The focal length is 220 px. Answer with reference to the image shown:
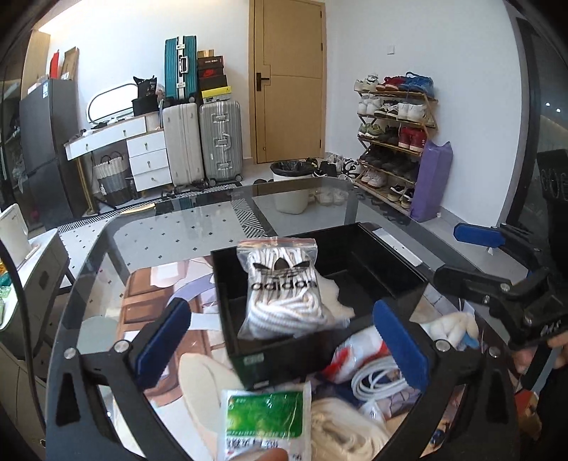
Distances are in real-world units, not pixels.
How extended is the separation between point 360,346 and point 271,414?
83mm

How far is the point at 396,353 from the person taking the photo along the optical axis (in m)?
0.08

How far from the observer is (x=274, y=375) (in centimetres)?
14.6

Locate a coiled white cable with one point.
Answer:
[376,382]

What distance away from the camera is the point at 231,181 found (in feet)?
6.15

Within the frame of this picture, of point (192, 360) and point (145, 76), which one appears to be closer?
point (192, 360)

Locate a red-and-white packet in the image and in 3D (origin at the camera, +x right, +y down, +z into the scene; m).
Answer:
(358,351), at (0.055, 0.084, 0.136)

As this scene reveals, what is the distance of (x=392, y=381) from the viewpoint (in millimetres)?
140

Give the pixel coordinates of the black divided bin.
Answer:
(355, 248)

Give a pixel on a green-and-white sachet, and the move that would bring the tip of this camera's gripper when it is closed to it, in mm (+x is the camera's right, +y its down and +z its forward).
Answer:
[266,418], offset (-12, 98, -14)

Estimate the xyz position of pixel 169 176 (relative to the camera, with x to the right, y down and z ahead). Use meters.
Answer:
(-0.979, -0.513, 1.648)

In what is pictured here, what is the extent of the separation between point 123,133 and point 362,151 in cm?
225.0

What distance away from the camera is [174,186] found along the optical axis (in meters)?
1.71

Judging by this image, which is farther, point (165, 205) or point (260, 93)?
point (260, 93)

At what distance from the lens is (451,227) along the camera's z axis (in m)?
1.23

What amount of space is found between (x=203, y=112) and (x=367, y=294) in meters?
1.78

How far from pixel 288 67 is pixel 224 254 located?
2.51m

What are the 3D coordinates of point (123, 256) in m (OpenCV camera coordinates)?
(-0.307, 0.040, 0.339)

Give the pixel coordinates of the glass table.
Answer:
(178, 234)

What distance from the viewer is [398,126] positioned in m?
1.38

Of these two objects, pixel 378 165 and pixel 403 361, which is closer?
pixel 403 361

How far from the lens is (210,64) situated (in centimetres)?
139.1
